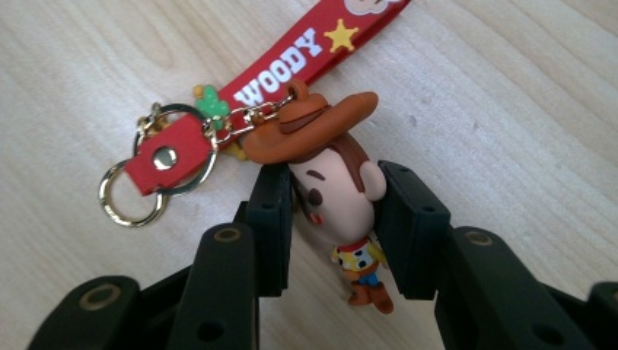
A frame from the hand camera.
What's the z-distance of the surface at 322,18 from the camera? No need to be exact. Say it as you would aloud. ninety-eight millimetres
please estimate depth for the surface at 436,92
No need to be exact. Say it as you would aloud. one hundred eleven millimetres
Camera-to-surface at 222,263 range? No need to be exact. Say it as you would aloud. sixty millimetres
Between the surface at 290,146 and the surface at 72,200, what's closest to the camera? the surface at 290,146
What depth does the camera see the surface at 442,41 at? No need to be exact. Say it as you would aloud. one hundred eleven millimetres
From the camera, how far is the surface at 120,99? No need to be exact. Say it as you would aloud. one hundred eleven millimetres
